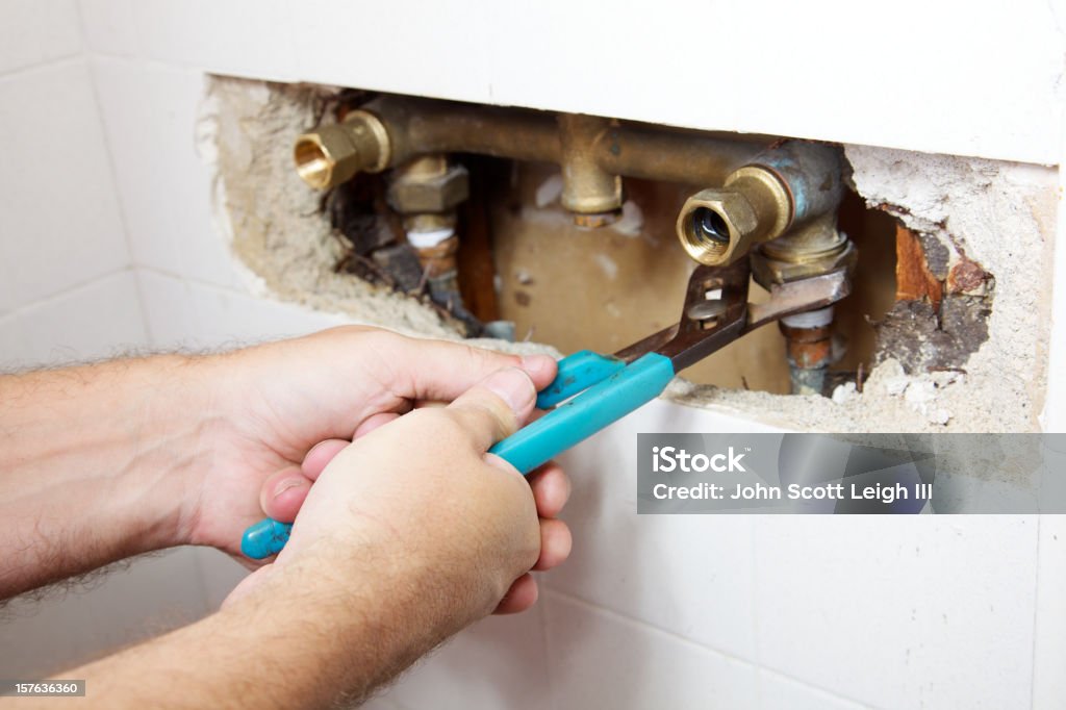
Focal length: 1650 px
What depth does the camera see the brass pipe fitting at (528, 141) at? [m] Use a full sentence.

The range from the camera to the brass pipe fitting at (528, 141) is 0.623 metres.

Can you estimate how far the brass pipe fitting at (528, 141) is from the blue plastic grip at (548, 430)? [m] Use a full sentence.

A straight line from the blue plastic grip at (548, 430) to the brass pipe fitting at (528, 141) would be 0.160 metres long.

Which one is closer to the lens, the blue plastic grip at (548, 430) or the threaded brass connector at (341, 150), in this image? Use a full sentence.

Of the blue plastic grip at (548, 430) and the threaded brass connector at (341, 150), the lower depth value goes to the blue plastic grip.

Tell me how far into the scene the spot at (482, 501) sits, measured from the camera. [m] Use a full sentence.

The range from the camera to the spot at (482, 501) is 0.485 metres.

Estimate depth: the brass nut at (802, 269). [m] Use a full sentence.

In this image, the depth of the brass nut at (802, 269) is roughly 0.560 metres.

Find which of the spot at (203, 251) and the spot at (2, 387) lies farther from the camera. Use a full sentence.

Depth comparison of the spot at (203, 251) and the spot at (2, 387): the farther is the spot at (203, 251).

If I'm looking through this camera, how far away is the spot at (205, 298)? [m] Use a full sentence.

The spot at (205, 298) lies at roughly 0.704 metres from the camera.

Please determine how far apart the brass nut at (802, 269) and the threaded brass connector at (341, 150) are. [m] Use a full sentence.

The direct distance between the brass nut at (802, 269) and the threaded brass connector at (341, 150) works out to 0.182 metres.

